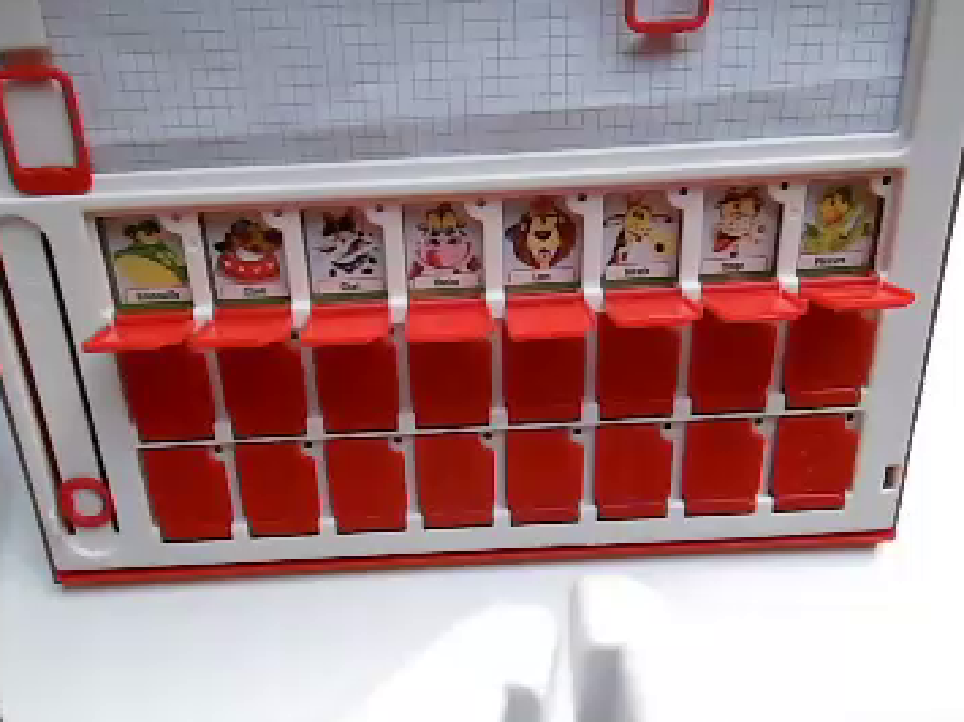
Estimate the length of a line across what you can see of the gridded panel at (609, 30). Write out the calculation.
Actual span ≈ 24.2 cm
Edge pixels: (57, 58), (912, 16)
Apparent span = √((912 − 57)² + (58 − 16)²) = 856 px
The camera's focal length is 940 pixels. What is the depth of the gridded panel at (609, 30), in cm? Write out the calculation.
Distance = focal length × actual span ÷ apparent span = 940 × 24.2 ÷ 856 = 26.6 cm
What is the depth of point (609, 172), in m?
0.281
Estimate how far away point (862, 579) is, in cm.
34.6
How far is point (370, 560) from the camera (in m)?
0.345
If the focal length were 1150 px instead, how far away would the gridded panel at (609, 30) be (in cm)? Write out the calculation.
Distance = focal length × actual span ÷ apparent span = 1150 × 24.2 ÷ 856 = 32.5 cm
